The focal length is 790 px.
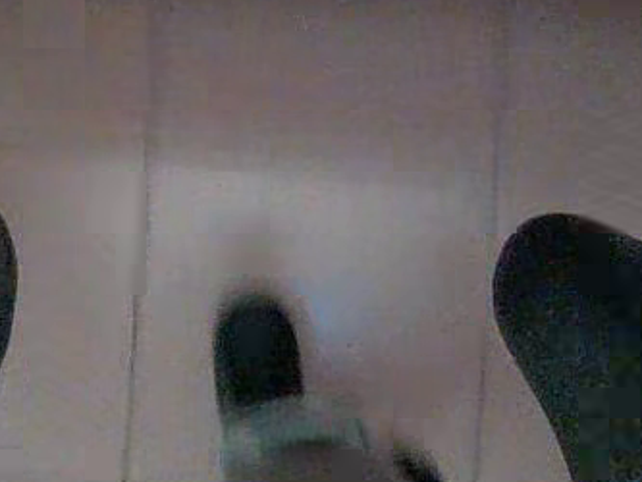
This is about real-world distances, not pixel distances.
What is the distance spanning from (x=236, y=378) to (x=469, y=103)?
30.1 cm

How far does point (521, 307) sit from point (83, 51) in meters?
0.617

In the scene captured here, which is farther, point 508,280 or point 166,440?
point 166,440

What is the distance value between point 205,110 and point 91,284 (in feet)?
0.589

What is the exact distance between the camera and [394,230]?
2.200 ft

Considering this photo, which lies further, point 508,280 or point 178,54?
point 178,54

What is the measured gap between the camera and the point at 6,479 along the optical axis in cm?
66.1

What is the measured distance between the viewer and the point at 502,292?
108 mm

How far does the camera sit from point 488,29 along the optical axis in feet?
2.198

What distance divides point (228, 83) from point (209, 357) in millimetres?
234

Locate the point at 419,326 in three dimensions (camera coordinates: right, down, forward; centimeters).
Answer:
(8.0, 7.1, 67.2)

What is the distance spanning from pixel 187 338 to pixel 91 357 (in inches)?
3.38

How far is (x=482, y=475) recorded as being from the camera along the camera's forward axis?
0.675 m

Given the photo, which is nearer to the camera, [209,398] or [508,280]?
[508,280]

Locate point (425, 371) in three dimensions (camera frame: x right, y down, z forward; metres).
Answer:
(0.085, 0.107, 0.673)

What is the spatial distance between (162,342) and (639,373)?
61.1 centimetres

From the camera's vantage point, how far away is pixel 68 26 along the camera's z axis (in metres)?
0.647

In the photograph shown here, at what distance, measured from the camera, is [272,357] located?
0.647 metres

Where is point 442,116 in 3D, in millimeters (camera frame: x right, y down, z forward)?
(101, -105, 670)

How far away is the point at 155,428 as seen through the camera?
0.664 metres

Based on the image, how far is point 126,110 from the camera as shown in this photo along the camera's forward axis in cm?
65.4
